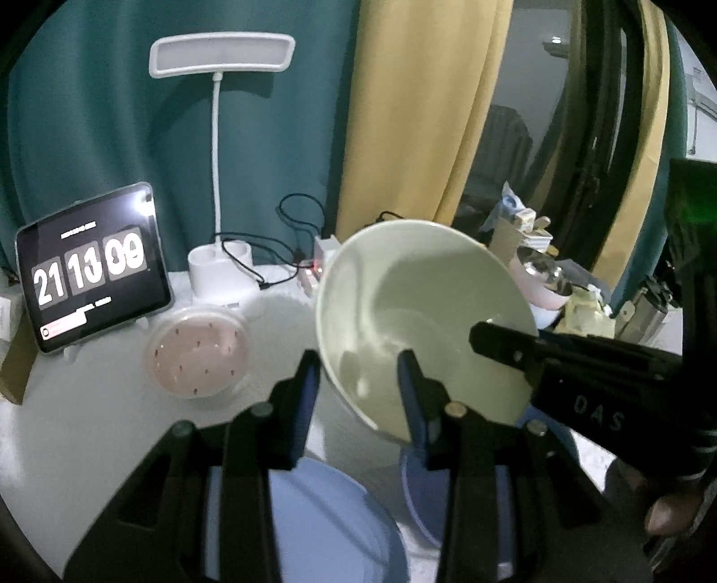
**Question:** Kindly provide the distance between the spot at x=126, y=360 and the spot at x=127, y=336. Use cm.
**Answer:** 4.2 cm

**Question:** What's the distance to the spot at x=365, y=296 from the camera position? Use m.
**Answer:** 0.169 m

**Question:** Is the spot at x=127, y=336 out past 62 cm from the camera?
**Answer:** no

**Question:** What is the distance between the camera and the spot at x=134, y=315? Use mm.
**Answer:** 277 mm

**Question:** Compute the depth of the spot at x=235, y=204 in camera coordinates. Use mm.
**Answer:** 336 mm

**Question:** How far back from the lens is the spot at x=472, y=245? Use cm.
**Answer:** 14.9 cm

